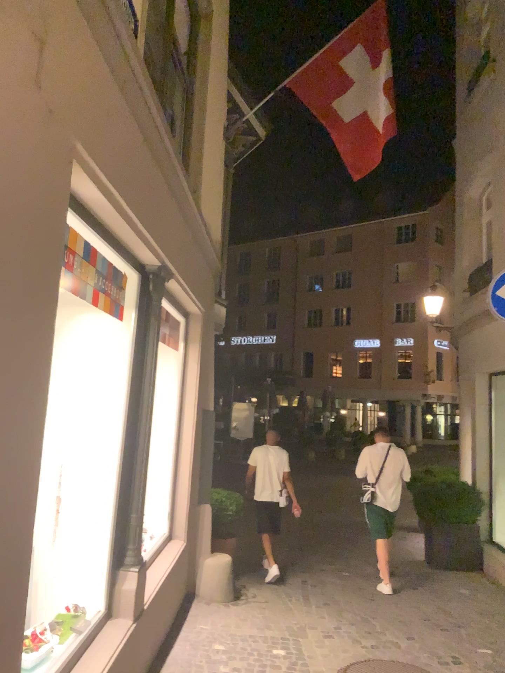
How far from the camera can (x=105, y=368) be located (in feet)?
11.9

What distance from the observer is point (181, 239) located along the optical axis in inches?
165

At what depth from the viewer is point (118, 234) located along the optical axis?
2984 millimetres

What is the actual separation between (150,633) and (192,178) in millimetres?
3336

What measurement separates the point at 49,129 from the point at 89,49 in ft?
1.56

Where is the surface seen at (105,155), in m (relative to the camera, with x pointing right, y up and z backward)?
(-0.63, 0.75, -2.44)

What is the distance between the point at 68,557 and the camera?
3.50 metres

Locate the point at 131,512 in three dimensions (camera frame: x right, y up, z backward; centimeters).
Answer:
(-78, -119, -366)

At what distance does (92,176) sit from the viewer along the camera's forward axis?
7.51ft

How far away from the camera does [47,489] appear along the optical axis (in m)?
3.53

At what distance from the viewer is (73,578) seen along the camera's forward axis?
3484mm

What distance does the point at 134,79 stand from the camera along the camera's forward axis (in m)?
2.57

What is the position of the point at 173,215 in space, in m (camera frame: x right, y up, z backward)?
(-0.53, 0.77, -3.80)

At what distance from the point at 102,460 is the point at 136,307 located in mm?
1014

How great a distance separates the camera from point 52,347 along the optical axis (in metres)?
3.65

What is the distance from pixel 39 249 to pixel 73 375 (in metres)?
2.02
